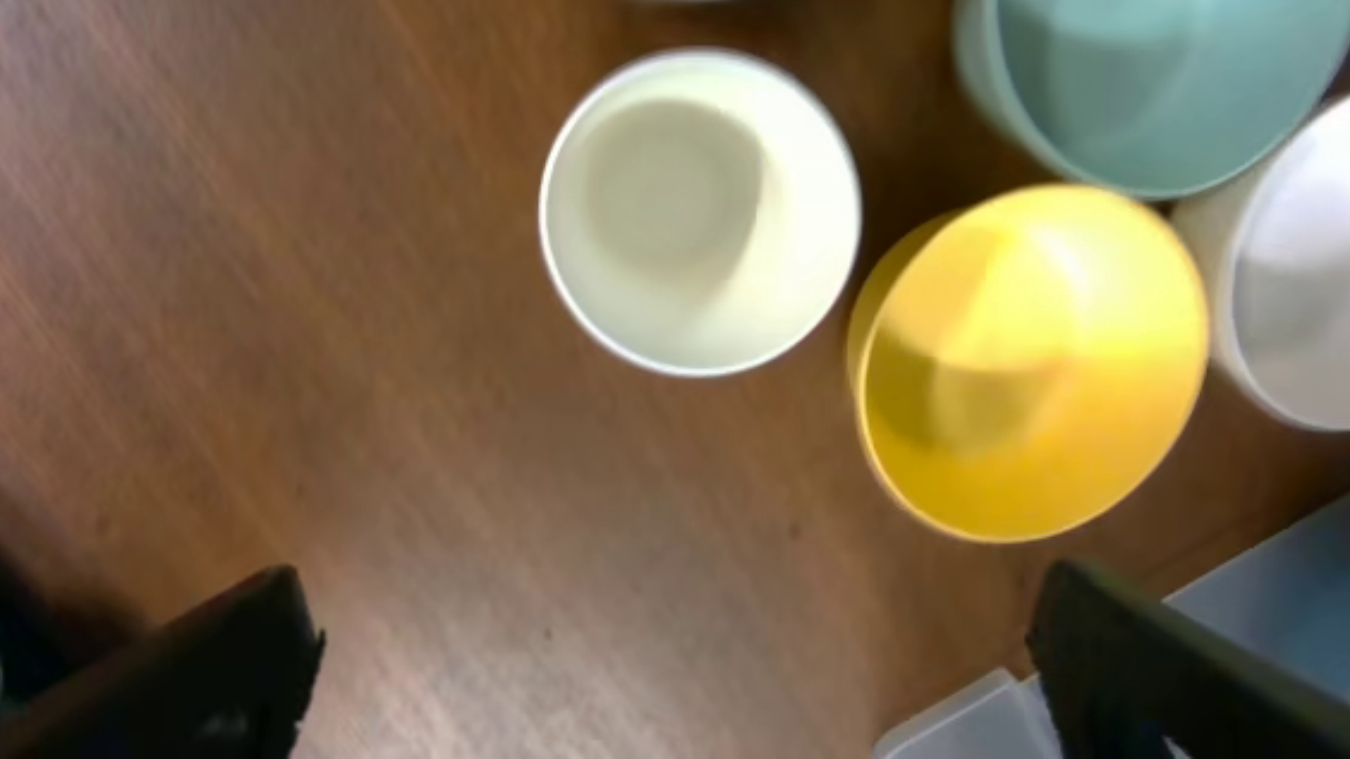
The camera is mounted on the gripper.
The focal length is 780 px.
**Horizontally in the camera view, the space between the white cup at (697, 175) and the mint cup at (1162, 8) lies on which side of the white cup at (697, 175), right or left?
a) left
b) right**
b)

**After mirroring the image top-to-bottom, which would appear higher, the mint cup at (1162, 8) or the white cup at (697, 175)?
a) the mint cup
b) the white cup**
b)

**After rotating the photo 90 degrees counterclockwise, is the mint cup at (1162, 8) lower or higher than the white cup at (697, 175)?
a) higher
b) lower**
a)

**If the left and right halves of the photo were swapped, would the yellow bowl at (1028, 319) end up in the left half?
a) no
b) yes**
b)

